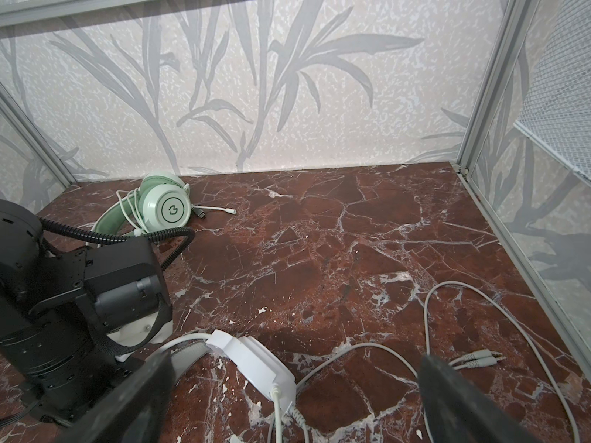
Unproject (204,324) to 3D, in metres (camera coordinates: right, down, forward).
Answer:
(-0.145, 0.154, 0.396)

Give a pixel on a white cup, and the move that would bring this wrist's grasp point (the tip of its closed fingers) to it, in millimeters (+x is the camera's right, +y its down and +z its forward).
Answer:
[253, 360], offset (-44, 91, 177)

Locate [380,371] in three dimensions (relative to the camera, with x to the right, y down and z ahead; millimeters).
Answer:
(109, 181, 321)

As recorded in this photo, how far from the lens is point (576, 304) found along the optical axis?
1.209ft

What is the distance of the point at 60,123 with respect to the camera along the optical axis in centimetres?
70.9

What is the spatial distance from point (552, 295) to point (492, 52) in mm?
441

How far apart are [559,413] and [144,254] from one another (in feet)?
1.505

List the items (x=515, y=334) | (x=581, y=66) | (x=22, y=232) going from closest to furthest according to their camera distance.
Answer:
(x=22, y=232) < (x=515, y=334) < (x=581, y=66)

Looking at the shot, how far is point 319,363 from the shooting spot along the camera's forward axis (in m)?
0.336

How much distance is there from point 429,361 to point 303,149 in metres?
0.647

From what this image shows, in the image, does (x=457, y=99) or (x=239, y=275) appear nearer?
(x=239, y=275)

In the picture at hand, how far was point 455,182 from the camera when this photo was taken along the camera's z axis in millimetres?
568

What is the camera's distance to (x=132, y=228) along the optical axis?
593 millimetres

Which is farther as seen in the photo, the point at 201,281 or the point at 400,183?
the point at 400,183

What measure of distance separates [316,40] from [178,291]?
549 mm

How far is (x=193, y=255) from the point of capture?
1.657ft

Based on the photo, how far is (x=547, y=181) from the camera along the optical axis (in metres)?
0.426

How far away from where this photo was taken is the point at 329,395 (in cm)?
30.9
